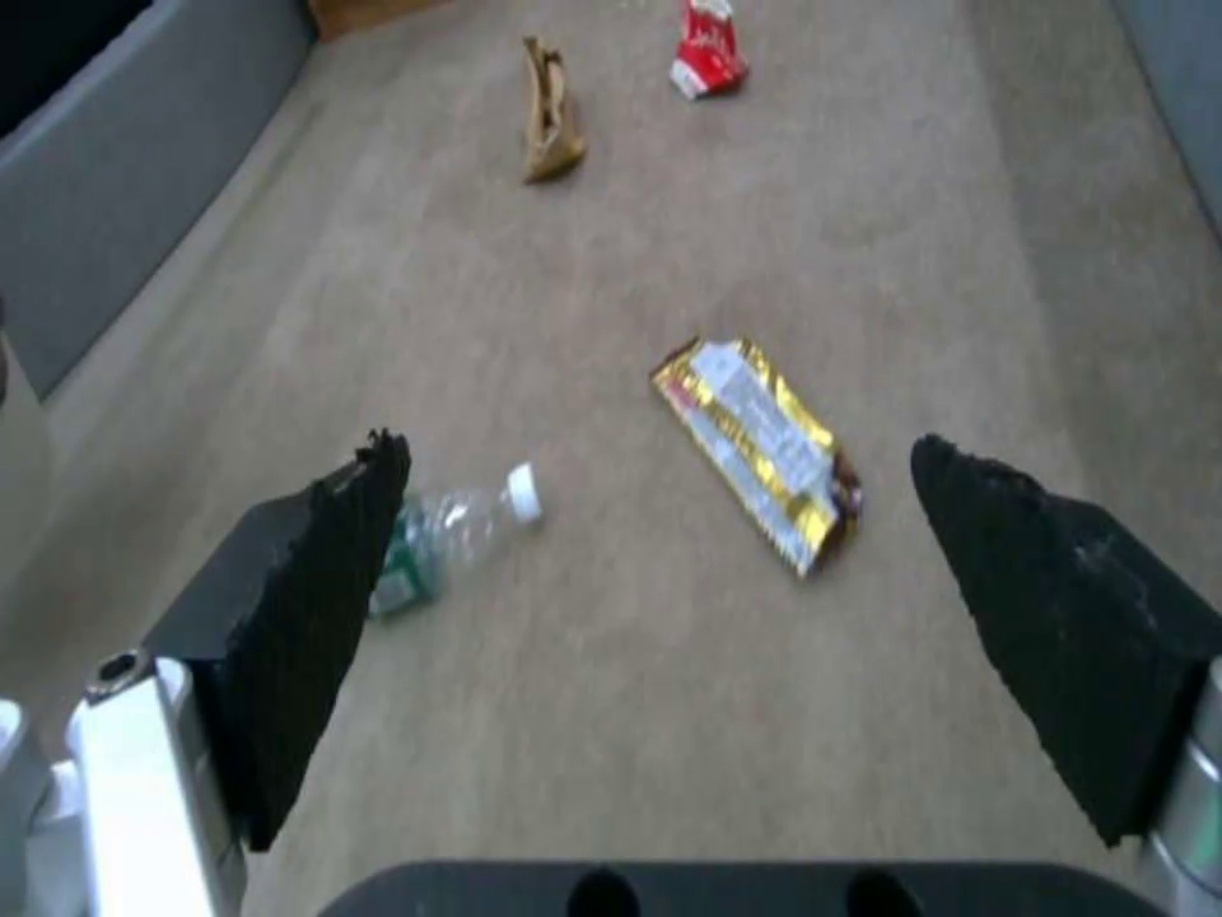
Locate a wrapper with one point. (x=763, y=452)
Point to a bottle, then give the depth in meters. (x=452, y=534), 0.449 metres
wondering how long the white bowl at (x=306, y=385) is I can't tell, because I don't see any white bowl.
